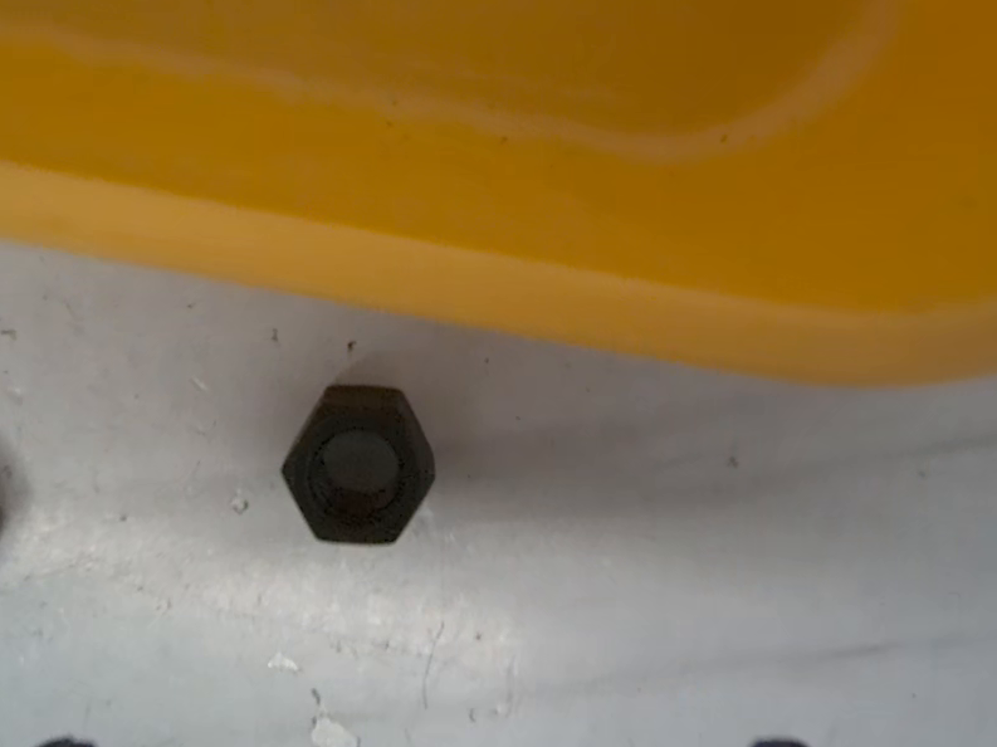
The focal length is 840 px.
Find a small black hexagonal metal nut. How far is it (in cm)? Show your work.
Location: (358, 470)
Endpoints: (320, 538), (402, 394)
Size in the image = sqrt((402 - 320)^2 + (538 - 394)^2) = 166 px
Real size ≈ 2.4 cm
Depth = focal length * real size / size in the image = 840 * 2.4 / 166 = 12.1 cm
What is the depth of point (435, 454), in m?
0.137
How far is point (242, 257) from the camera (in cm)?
6.8
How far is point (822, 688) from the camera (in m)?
0.143
